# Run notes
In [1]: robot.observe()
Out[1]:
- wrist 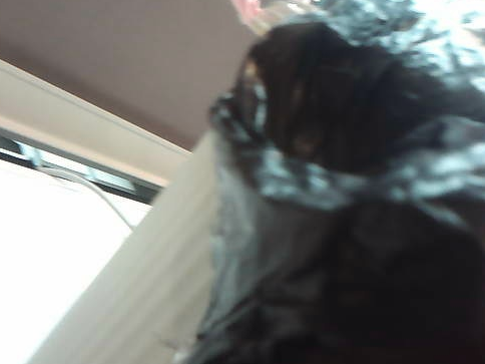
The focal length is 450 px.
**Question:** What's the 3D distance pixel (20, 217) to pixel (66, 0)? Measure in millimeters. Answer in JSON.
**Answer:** {"value_mm": 248}

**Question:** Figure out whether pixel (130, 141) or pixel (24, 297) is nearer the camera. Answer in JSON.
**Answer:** {"value": "pixel (24, 297)"}

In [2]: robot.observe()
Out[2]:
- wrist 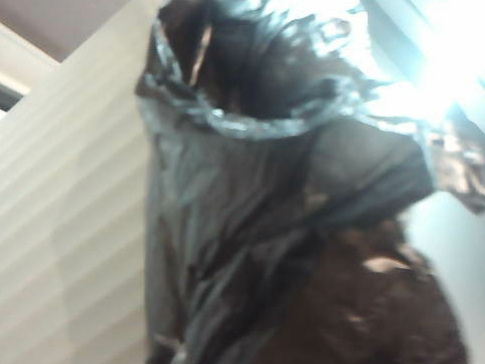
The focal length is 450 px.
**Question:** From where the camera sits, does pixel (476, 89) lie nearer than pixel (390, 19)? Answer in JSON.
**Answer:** {"value": true}

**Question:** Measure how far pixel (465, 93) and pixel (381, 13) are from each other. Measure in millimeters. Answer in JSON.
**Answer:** {"value_mm": 1433}

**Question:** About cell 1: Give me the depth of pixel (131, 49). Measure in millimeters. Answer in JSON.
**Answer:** {"value_mm": 579}

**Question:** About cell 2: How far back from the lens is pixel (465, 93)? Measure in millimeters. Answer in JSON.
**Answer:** {"value_mm": 4658}

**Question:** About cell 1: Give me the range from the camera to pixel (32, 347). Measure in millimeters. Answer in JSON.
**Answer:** {"value_mm": 309}

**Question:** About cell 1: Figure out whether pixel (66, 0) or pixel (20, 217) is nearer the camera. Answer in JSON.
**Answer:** {"value": "pixel (20, 217)"}

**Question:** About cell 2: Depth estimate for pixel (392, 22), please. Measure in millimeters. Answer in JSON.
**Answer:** {"value_mm": 5302}

